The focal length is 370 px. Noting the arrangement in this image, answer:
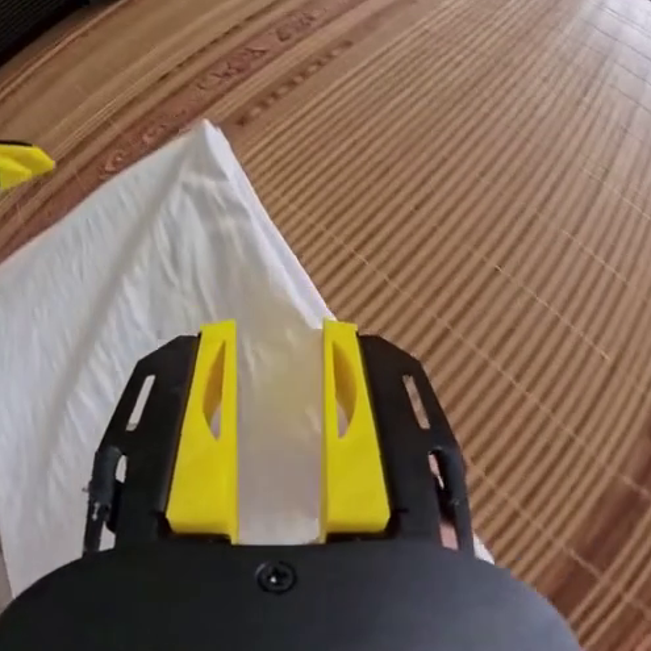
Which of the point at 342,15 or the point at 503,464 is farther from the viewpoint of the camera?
the point at 342,15

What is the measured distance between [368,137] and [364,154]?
27 mm

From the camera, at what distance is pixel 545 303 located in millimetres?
294

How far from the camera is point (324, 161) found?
0.375 metres

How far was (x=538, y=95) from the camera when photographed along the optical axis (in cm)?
36.2

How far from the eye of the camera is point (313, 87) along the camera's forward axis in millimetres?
413

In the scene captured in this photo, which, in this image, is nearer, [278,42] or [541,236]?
[541,236]

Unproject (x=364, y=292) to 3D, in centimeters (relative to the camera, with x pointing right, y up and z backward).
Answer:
(3.4, 2.8, -31.9)

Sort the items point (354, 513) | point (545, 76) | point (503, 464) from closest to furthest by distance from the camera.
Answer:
1. point (354, 513)
2. point (503, 464)
3. point (545, 76)

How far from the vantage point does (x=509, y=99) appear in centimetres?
36.6

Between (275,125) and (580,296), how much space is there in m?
0.374

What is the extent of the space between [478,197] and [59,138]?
0.647 metres

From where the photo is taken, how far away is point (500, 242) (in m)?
0.317

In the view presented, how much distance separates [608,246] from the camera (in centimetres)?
29.6

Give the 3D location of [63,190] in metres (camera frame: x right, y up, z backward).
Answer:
(-0.371, 0.186, -0.422)

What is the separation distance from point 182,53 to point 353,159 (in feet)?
1.336

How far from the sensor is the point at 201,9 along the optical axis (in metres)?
0.541

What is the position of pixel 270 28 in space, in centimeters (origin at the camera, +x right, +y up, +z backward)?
(-7.9, 47.4, -47.3)

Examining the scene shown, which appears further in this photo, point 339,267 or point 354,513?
point 339,267

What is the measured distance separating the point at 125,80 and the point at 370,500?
722 millimetres

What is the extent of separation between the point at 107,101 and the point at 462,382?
2.184 feet

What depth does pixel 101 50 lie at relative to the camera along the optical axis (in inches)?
22.65

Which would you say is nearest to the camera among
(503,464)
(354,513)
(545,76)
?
(354,513)
